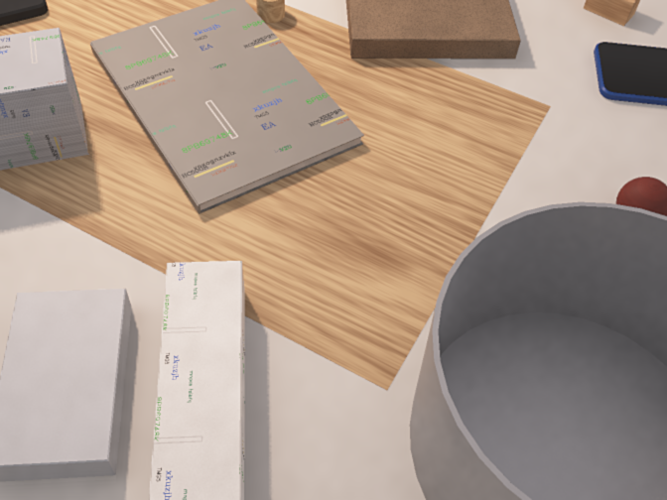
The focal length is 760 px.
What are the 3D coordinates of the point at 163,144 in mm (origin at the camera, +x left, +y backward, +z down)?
(135, -597, -84)

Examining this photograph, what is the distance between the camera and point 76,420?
1.455ft

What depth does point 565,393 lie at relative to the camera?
1.611 ft

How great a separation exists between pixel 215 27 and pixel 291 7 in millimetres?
83

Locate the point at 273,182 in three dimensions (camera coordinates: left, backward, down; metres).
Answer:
(0.047, -0.592, -0.053)

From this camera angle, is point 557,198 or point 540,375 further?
point 557,198

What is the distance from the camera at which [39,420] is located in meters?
0.442

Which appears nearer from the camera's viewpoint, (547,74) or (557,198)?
(557,198)

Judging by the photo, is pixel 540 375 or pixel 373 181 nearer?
pixel 540 375

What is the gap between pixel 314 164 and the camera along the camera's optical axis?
1.985ft

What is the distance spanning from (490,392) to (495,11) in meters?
0.380

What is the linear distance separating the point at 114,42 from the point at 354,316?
13.53 inches

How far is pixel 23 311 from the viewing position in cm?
48.6

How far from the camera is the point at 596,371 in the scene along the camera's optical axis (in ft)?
1.645

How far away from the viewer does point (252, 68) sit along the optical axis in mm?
655

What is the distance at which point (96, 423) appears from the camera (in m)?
0.443

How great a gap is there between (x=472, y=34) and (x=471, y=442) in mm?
438
